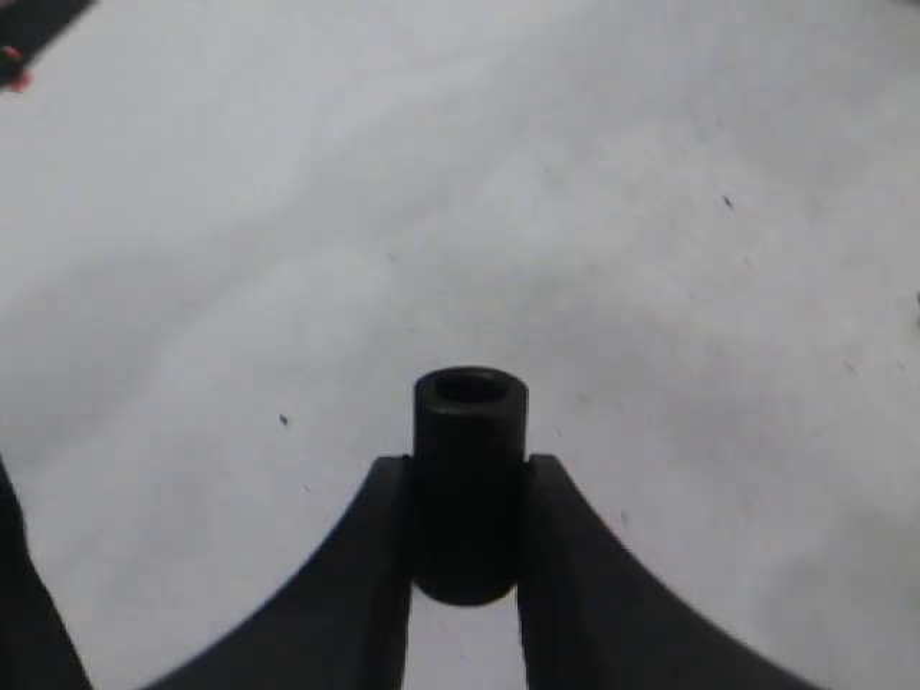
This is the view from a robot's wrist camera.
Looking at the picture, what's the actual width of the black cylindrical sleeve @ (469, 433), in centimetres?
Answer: 1.7 cm
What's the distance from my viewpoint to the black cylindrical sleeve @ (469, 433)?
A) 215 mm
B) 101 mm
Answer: B
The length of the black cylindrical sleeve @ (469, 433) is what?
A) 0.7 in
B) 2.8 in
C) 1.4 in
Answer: C
